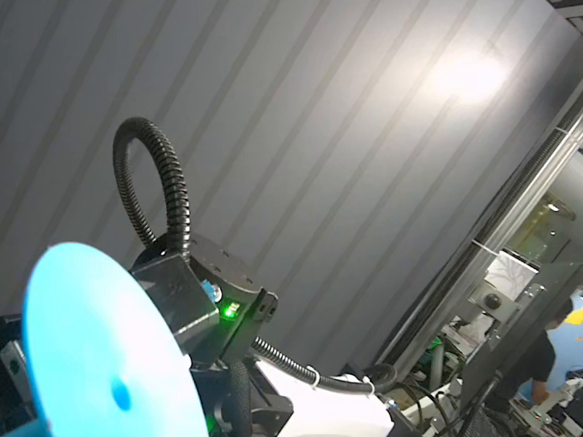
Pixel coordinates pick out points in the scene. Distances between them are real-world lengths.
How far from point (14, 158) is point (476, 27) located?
653mm

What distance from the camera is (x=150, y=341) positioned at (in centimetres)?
13.1

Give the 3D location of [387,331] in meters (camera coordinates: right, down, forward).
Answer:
(0.149, 0.171, 0.814)

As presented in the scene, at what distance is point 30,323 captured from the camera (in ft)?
0.292

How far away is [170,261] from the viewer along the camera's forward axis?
176mm

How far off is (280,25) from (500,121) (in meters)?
0.347

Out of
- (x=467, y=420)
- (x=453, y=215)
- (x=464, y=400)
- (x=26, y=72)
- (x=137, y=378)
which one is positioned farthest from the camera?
(x=453, y=215)

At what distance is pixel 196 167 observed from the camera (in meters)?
0.679

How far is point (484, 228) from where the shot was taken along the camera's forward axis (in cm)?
78.9

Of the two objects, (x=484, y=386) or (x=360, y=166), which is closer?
(x=484, y=386)

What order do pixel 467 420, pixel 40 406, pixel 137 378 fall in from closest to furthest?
pixel 40 406 → pixel 137 378 → pixel 467 420

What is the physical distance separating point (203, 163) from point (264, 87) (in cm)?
12.9

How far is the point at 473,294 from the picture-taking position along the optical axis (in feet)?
2.636

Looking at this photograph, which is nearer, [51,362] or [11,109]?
[51,362]

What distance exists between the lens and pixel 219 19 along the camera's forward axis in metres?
0.636

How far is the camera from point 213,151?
0.678 metres

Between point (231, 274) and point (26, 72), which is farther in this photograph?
point (26, 72)

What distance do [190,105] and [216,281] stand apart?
17.35 inches

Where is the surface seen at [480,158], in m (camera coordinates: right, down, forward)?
(0.270, -0.082, 0.765)

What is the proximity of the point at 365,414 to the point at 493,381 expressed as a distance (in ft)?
0.871

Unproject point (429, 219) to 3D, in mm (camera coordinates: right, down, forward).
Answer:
(202, 3, 775)

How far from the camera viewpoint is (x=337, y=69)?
2.250 feet

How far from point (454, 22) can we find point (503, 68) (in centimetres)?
9.8
